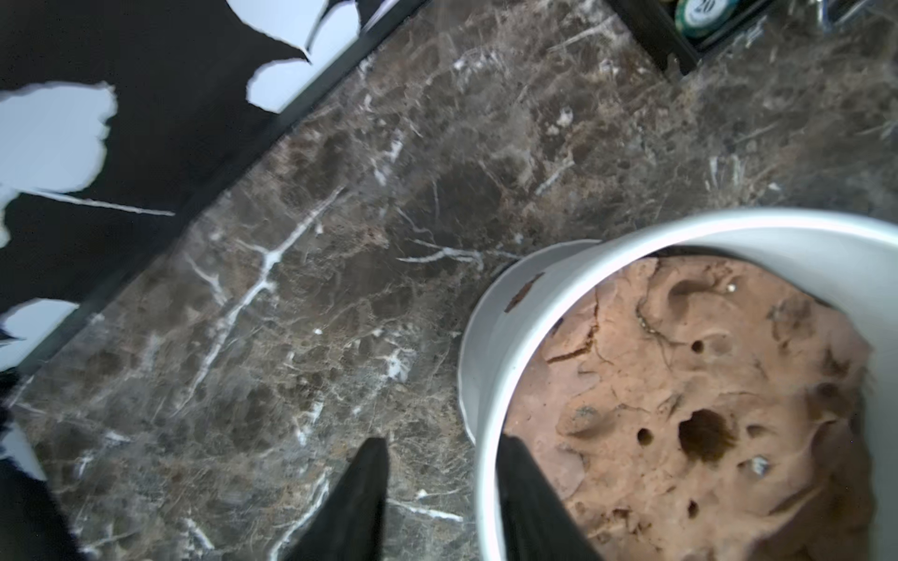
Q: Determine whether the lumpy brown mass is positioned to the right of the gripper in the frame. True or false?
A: true
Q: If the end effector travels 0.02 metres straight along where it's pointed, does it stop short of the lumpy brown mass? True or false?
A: true
